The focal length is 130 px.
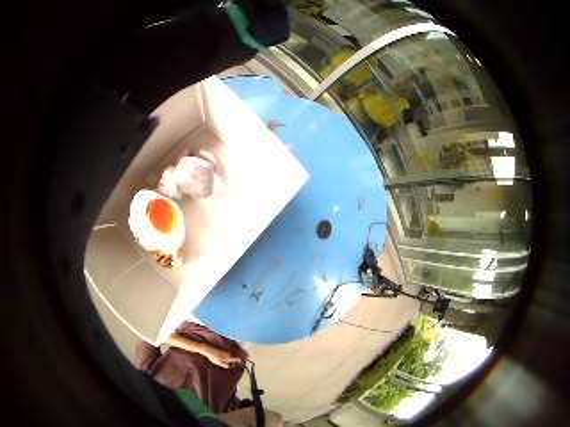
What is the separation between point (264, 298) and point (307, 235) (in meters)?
0.263

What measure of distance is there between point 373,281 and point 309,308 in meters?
0.320

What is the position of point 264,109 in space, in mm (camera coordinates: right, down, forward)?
(-90, -350, 417)

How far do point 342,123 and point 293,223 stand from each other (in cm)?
53.8

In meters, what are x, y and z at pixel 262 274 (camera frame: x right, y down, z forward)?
(-0.085, 0.222, 0.397)

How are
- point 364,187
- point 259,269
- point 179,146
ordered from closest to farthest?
point 179,146, point 259,269, point 364,187

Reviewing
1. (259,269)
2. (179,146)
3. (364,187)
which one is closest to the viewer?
(179,146)

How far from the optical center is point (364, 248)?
598 mm

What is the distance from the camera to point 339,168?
0.542 m

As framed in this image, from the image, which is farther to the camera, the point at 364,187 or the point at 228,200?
the point at 364,187

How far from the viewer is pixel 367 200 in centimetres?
61.4

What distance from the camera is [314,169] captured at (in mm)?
491

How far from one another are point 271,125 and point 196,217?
38.0 centimetres

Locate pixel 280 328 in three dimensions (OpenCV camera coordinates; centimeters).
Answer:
(-3.5, 48.7, 40.9)

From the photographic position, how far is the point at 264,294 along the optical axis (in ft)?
1.289

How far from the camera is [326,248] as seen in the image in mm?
501

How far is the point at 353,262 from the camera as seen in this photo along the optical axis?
0.568 meters

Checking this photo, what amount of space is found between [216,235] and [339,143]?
0.592 meters

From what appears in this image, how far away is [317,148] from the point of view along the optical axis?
1.646ft

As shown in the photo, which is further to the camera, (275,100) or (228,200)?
(275,100)

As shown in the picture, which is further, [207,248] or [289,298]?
[289,298]

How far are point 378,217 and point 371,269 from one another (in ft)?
0.922

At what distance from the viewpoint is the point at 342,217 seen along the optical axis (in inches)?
21.18
